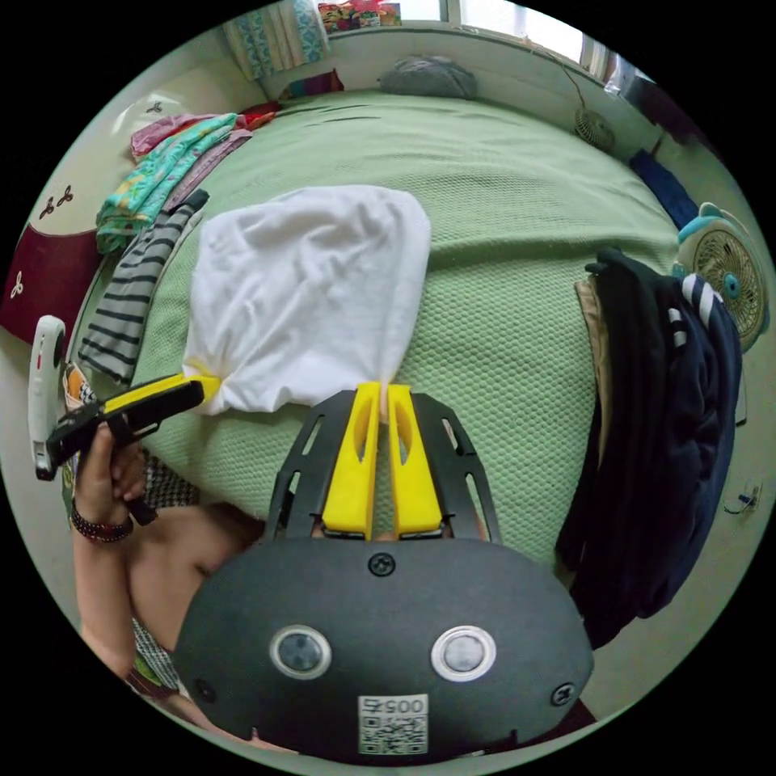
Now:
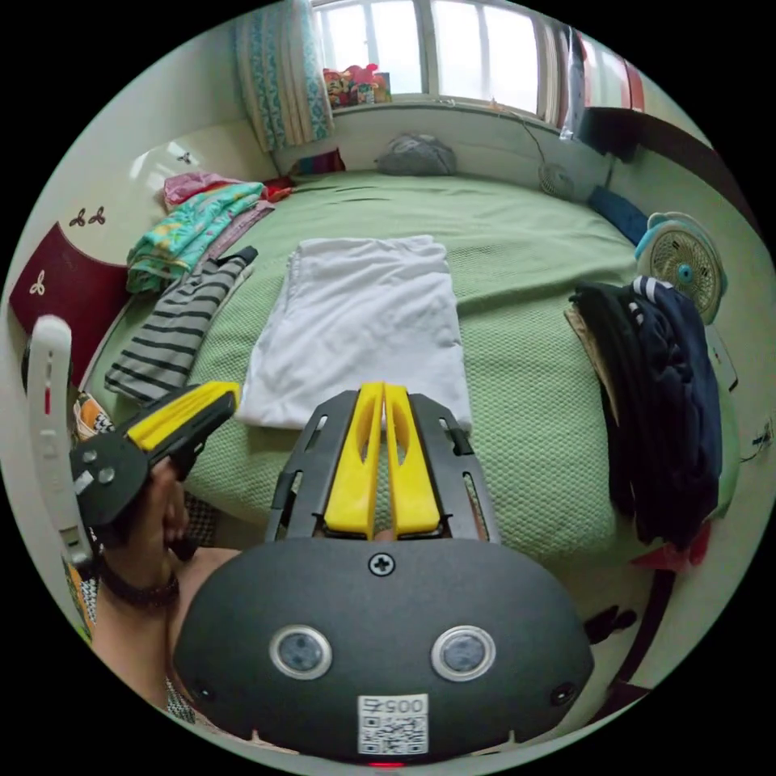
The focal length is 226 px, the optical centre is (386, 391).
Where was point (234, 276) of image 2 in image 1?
[180, 227]
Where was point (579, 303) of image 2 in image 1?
[599, 278]
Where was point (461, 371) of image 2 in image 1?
[392, 360]
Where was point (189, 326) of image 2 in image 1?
[137, 293]
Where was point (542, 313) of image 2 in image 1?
[544, 279]
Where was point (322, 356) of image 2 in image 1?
[235, 331]
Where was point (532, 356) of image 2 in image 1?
[509, 343]
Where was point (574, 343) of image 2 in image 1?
[577, 334]
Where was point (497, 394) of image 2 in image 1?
[442, 395]
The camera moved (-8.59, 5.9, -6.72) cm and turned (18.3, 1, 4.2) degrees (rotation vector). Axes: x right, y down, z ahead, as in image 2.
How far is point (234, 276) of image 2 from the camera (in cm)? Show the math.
Same point in image 1: (180, 227)
Lens distortion: too large to triangulate
Depth: about 38.3 cm
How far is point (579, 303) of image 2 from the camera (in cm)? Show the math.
Same point in image 1: (599, 278)
Lens distortion: too large to triangulate
Depth: about 26.9 cm
